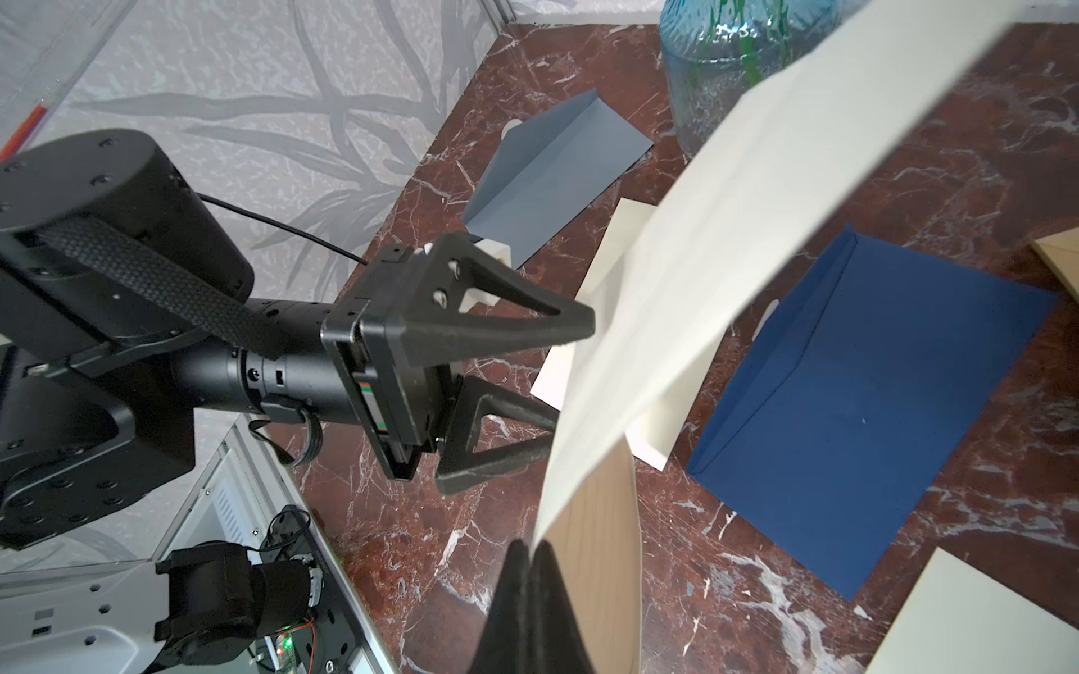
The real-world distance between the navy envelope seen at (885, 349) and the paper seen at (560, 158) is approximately 361 mm.
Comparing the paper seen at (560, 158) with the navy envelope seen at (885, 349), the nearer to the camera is the navy envelope.
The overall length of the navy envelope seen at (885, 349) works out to 221 mm.
